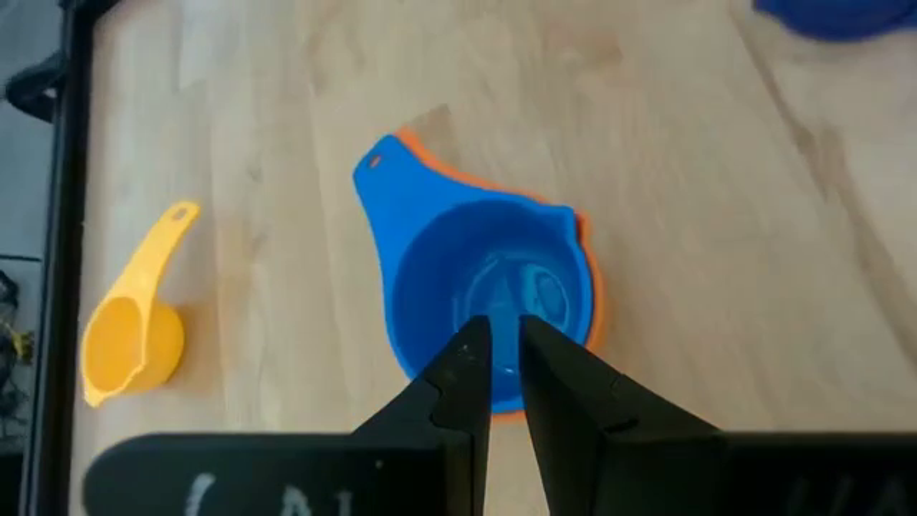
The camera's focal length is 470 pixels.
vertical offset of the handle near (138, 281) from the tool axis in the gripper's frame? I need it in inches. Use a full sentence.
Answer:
In the end effector's frame, the vertical correction needed to align with the handle near (138, 281) is 2.2 inches down.
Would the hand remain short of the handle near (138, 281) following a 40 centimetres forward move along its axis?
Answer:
no
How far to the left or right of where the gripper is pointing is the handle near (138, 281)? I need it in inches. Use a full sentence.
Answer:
Measured sideways from the fingers, the position of the handle near (138, 281) is 8.5 inches to the left.
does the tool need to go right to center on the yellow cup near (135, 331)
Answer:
no
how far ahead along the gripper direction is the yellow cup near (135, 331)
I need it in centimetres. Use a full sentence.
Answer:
Looking down the gripper's axis, the fingertips are behind the yellow cup near (135, 331) by 17.7 centimetres.
